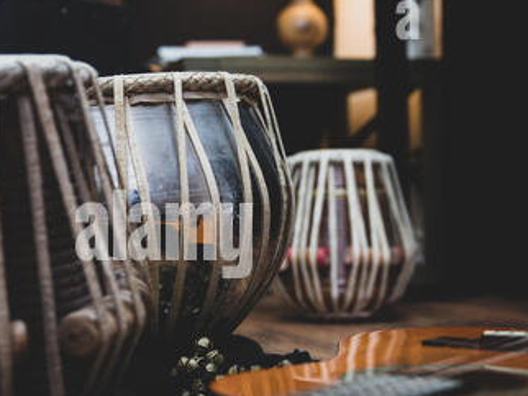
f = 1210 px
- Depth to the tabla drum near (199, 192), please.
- Along the camera's viewing axis, the tabla drum near (199, 192) is 1151 mm out.
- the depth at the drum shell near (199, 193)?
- Measured from the camera, the drum shell near (199, 193) is 1151 mm away.
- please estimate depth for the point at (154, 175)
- The point at (154, 175) lies at roughly 1146 mm from the camera.
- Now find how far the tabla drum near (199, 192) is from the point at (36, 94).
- In the real scene, the point at (36, 94) and the tabla drum near (199, 192) are separated by 309 mm, point to point.
